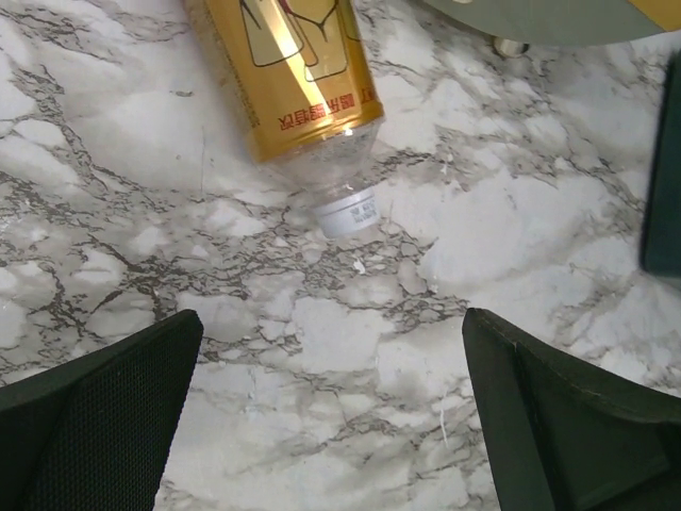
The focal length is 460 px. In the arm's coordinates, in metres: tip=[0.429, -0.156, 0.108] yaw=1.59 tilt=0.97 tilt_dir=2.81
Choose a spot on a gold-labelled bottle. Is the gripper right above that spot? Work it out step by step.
Gold-labelled bottle: at (292, 64)
Where the gripper would land: (251, 299)
Offset right in the picture ≈ 0.000 m
Offset up in the picture ≈ 0.097 m
Picture right, in the arm's axes = (cos(yaw), sin(yaw)) = (cos(1.59), sin(1.59)) = (-0.019, 1.000)
Picture up, in the arm's axes = (-sin(yaw), cos(yaw)) = (-1.000, -0.019)
Move = offset right · picture right + offset up · picture up = 0.000 · (-0.019, 1.000) + 0.097 · (-1.000, -0.019) = (-0.097, -0.002) m
Target = tip + move = (0.429, -0.156) + (-0.097, -0.002) = (0.332, -0.158) m
Distance to move = √((-0.097)² + (-0.002)²) = 0.097 m
Lined up (within 0.02 m)? 0.097 ≥ 0.02, so no
